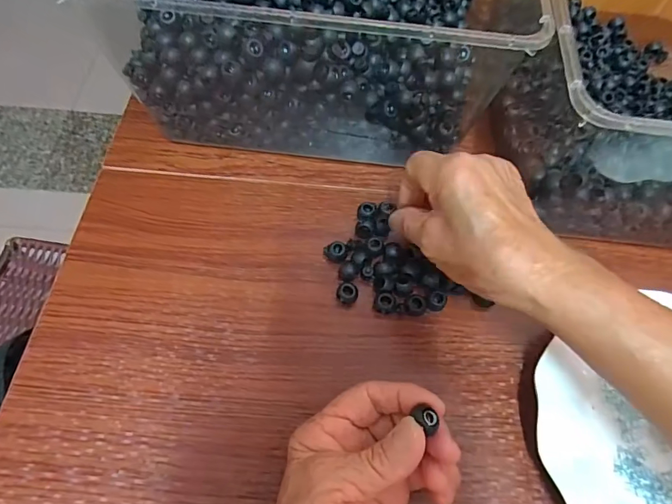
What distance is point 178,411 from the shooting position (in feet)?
0.91

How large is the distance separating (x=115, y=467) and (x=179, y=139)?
261 millimetres

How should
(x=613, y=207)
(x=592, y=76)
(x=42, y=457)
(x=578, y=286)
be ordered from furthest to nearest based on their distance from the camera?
(x=592, y=76) > (x=613, y=207) > (x=42, y=457) > (x=578, y=286)

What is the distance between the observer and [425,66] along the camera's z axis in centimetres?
32.0

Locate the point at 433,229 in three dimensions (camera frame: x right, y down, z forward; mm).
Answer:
(56, -13, 246)

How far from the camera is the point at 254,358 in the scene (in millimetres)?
294

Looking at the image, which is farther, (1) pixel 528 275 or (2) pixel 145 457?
(2) pixel 145 457

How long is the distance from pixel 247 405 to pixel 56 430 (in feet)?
0.39

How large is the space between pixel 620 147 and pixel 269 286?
1.007 ft

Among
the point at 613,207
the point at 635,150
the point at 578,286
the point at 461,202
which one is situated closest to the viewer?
the point at 578,286

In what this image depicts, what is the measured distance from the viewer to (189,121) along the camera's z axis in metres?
0.35

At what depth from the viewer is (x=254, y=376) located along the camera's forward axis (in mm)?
289

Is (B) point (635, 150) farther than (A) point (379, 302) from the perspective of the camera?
Yes

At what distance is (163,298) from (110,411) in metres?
0.08

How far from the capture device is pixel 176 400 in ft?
0.92

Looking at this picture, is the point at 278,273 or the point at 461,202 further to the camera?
the point at 278,273

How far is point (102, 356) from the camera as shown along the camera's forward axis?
0.948 ft

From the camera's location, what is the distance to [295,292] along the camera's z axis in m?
0.32

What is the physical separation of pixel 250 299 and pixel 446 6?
30.3cm

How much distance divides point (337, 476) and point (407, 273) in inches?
5.94

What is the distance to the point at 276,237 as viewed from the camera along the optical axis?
33.8 cm

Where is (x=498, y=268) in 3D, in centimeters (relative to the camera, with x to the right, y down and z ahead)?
(8.4, 0.9, 21.8)

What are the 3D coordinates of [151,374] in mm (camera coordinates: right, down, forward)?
(-125, 83, 287)
